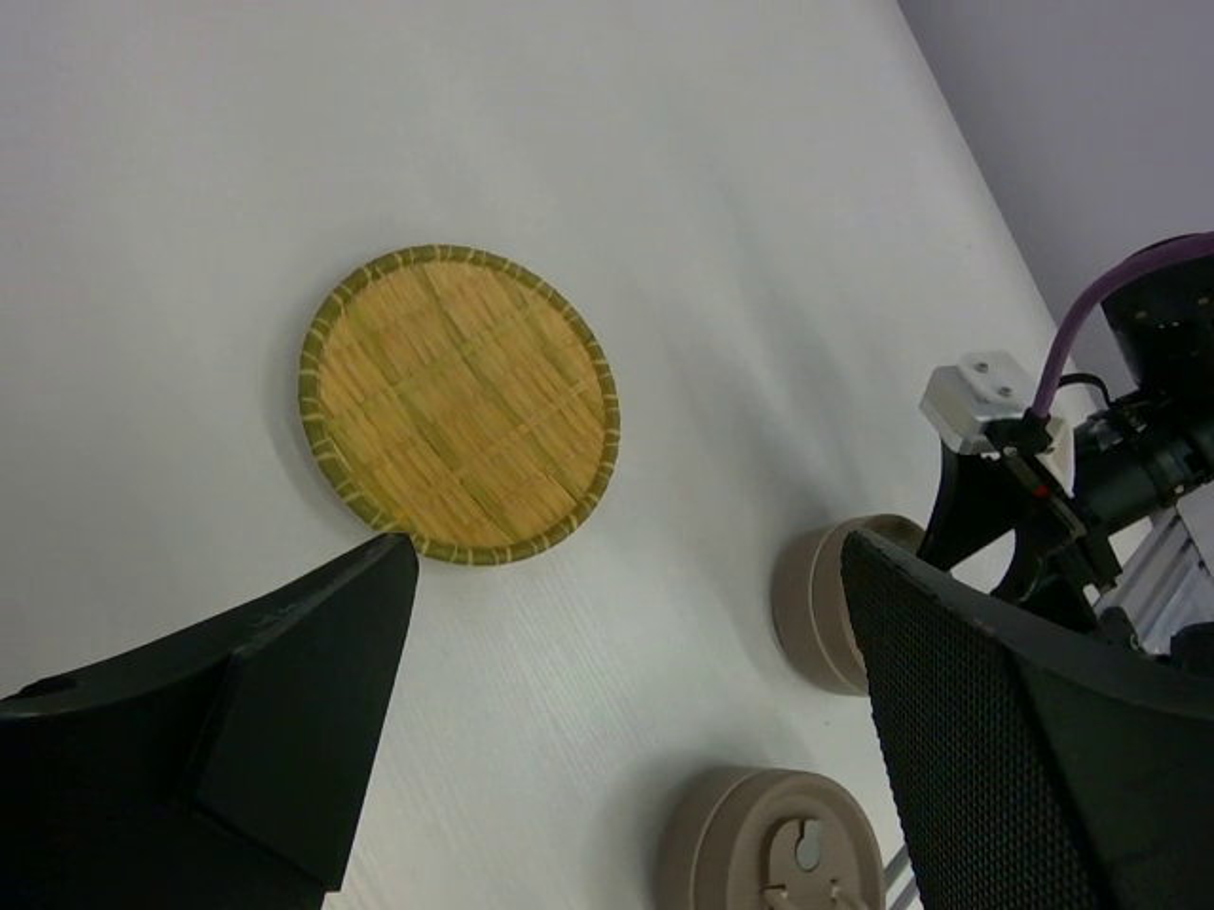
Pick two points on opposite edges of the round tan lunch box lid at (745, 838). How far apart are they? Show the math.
True size ≈ 11.8 cm
Edges: (664, 838), (875, 838)
Size in the image = 875 - 664 = 211 px
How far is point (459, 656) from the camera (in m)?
0.378
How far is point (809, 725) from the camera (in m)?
0.485
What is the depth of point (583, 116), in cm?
51.5
